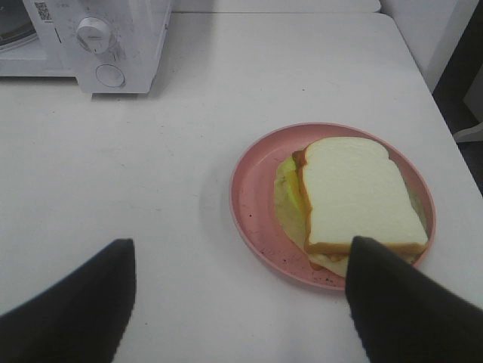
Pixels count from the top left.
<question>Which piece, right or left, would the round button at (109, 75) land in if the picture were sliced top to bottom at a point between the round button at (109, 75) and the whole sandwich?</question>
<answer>left</answer>
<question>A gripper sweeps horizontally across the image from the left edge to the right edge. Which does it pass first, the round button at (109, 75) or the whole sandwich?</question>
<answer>the round button</answer>
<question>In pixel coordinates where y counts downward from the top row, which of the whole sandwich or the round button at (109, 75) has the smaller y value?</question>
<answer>the round button</answer>
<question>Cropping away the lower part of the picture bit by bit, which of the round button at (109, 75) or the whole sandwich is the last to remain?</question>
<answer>the round button</answer>
